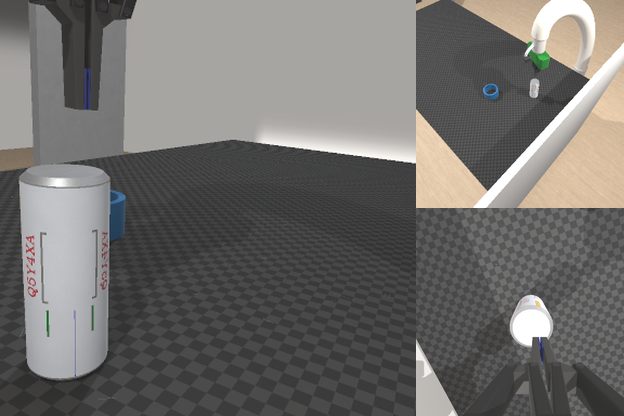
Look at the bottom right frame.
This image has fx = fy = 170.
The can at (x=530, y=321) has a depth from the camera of 197mm.
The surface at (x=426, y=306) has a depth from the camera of 342mm.
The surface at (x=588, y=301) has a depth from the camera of 321mm.
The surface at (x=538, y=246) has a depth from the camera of 307mm.
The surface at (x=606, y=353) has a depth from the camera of 340mm.
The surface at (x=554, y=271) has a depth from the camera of 314mm.
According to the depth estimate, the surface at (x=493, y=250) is 313mm from the camera.
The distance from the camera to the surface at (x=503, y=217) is 301mm.
